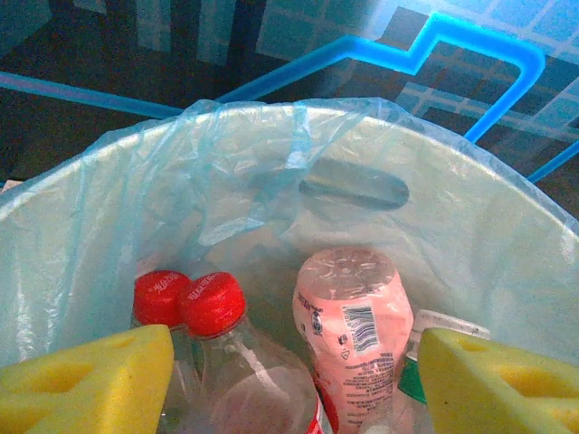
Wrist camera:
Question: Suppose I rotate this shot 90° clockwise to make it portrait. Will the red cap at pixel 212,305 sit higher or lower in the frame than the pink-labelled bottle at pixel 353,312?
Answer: Higher.

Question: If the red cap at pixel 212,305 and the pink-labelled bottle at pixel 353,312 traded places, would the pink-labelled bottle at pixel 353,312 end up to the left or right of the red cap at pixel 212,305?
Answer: Left.

